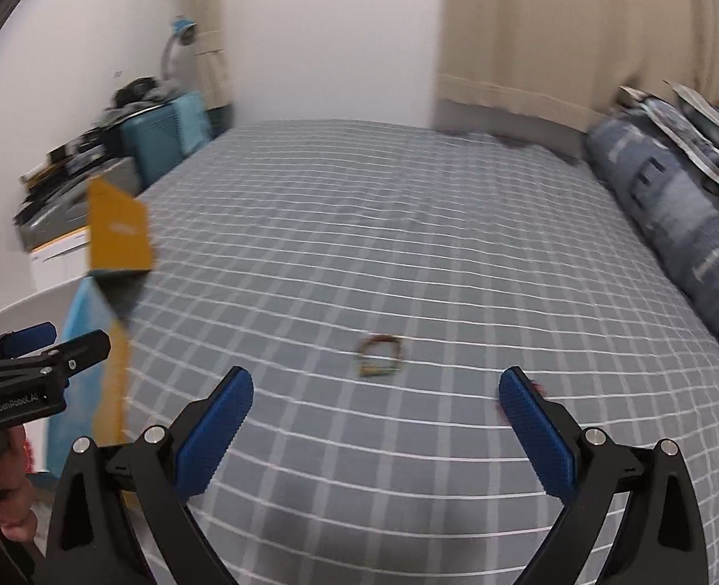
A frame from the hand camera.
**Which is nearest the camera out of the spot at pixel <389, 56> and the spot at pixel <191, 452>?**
The spot at pixel <191, 452>.

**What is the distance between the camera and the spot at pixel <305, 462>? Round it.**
24 cm.

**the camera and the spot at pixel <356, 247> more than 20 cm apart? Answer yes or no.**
Yes.

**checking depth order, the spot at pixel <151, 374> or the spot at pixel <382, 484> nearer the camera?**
The spot at pixel <382, 484>.

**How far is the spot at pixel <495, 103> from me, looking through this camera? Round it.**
76 cm.

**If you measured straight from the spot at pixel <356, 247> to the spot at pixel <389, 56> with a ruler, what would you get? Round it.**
80 cm.

